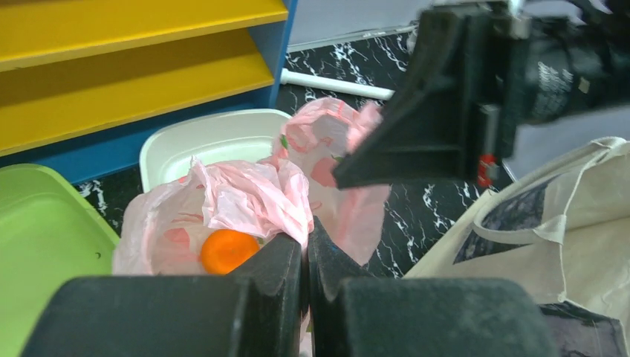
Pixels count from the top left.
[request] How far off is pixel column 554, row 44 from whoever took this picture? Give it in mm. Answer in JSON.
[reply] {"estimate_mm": 175}
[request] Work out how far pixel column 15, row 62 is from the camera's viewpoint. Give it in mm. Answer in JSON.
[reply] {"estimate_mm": 305}
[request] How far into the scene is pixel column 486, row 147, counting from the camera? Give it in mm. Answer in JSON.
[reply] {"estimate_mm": 181}
